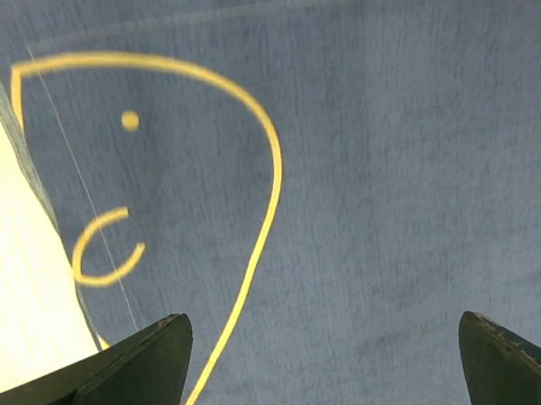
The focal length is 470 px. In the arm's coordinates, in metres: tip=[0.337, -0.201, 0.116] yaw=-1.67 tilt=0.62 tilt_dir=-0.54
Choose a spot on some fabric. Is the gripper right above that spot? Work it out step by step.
Fabric: at (320, 166)
Spot straight below the gripper: (270, 246)
Offset right in the picture ≈ 0.026 m
Offset up in the picture ≈ 0.038 m
Picture right, in the arm's axes = (cos(yaw), sin(yaw)) = (cos(-1.67), sin(-1.67)) = (-0.099, -0.995)
Picture up, in the arm's axes = (-sin(yaw), cos(yaw)) = (0.995, -0.099)
Move = offset right * picture right + offset up * picture up = 0.026 * (-0.099, -0.995) + 0.038 * (0.995, -0.099) = (0.035, -0.030) m
Goal = tip + move = (0.337, -0.201) + (0.035, -0.030) = (0.372, -0.231) m
Length of the move = sqrt(0.035^2 + (-0.030)^2) = 0.046 m
Lined up (within 0.02 m)? 0.046 >= 0.02, so no
